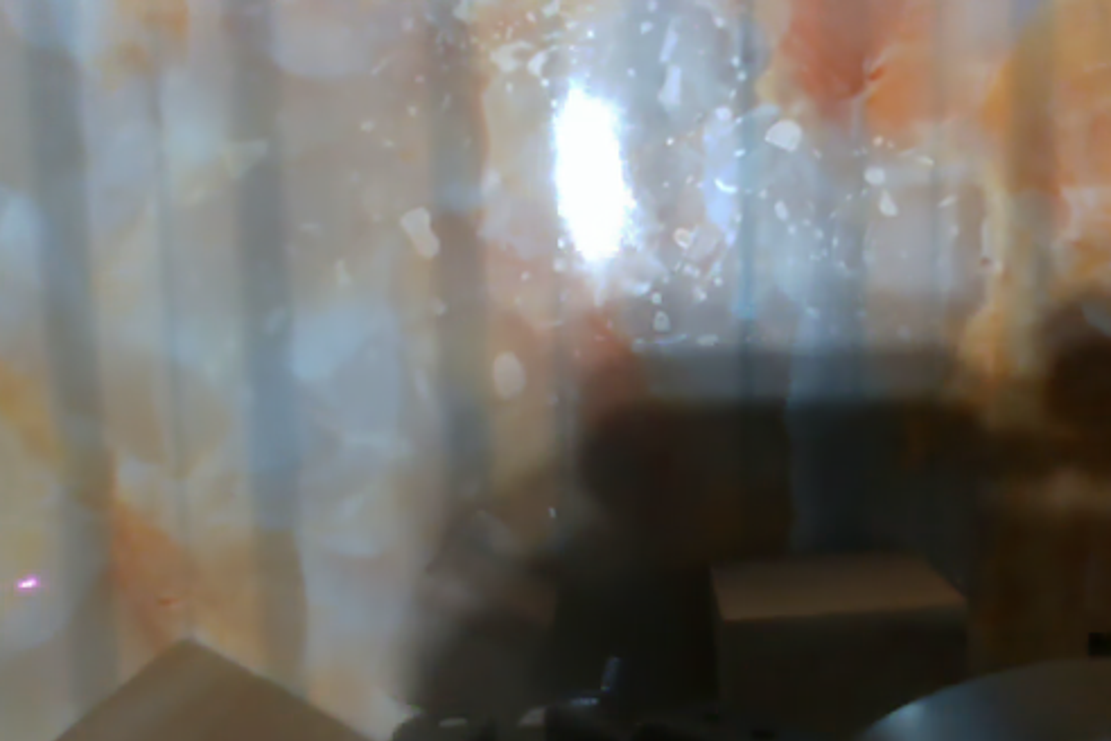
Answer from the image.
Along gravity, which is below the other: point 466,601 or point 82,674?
point 82,674
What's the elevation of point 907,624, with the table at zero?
~4.8 cm
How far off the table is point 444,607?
~3.0 cm
